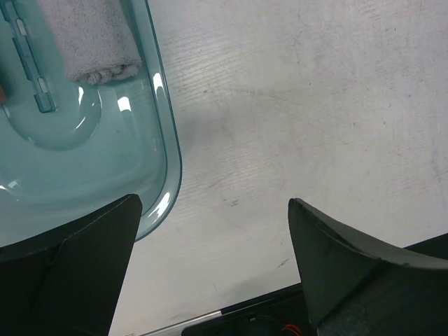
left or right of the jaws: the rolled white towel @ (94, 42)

left

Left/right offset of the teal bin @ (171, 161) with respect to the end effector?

3.8 cm to the left

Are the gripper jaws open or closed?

open

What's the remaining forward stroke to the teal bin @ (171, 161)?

about 6.7 cm

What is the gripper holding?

nothing

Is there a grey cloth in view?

Yes, there is a grey cloth in the teal bin.

